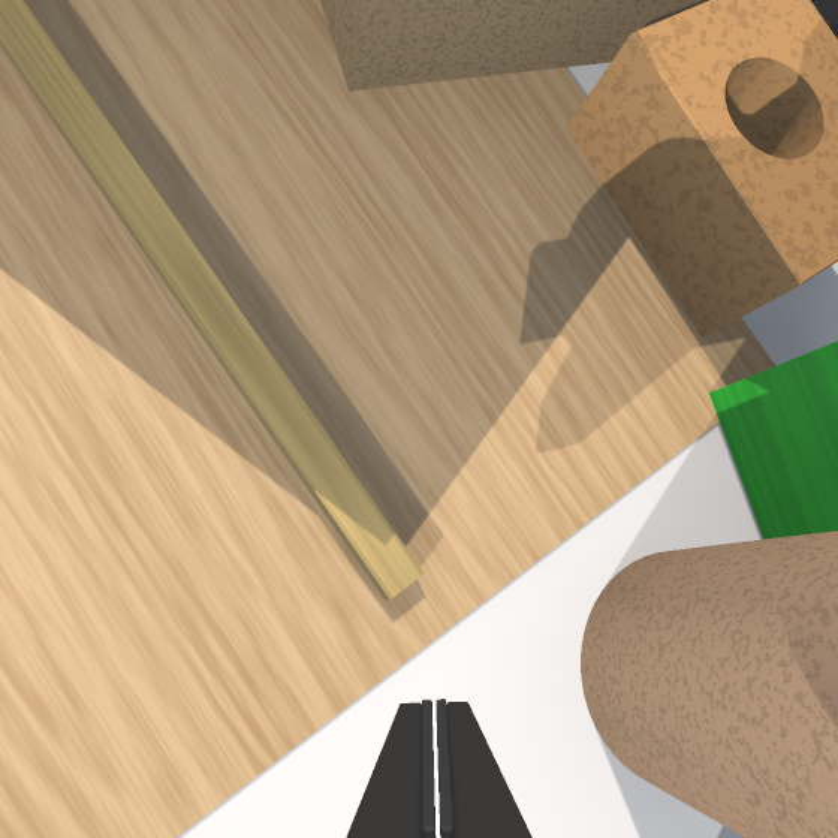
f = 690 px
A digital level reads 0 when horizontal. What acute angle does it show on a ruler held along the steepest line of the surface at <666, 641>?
88°
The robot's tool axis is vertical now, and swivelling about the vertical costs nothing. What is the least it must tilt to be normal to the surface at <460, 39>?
90°
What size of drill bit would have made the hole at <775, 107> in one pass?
0.030 m
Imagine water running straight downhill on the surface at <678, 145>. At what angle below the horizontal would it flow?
90°
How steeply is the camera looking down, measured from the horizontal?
71°
